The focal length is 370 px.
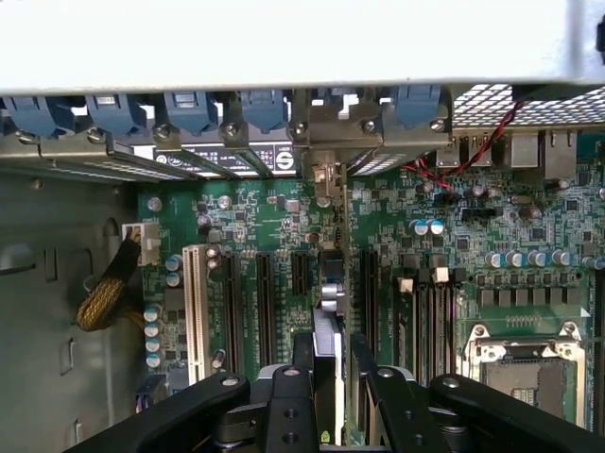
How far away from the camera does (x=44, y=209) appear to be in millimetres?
152

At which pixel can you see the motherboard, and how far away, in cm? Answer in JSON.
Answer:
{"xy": [444, 217], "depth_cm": 22.2}

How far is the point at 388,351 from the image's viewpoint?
0.23m

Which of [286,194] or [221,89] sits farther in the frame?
[286,194]

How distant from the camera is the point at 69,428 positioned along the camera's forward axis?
0.17m

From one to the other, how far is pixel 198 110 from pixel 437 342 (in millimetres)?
195

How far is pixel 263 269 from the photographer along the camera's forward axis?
21.3 cm

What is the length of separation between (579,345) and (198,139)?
0.25 metres

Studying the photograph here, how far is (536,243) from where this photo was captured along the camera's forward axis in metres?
0.22

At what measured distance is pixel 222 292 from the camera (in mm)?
222

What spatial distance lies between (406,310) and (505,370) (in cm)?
7.2

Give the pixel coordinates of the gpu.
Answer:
(328, 284)

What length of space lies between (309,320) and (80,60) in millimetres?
185

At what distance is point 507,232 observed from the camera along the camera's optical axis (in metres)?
0.22

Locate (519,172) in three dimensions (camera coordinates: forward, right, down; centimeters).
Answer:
(21.3, 12.5, -3.4)

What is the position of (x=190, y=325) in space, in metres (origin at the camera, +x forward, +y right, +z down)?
(0.213, -0.064, 0.054)

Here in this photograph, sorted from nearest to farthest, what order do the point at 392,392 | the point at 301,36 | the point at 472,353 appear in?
the point at 301,36, the point at 392,392, the point at 472,353

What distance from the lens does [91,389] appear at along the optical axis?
0.18 meters

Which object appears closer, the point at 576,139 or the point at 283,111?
the point at 283,111
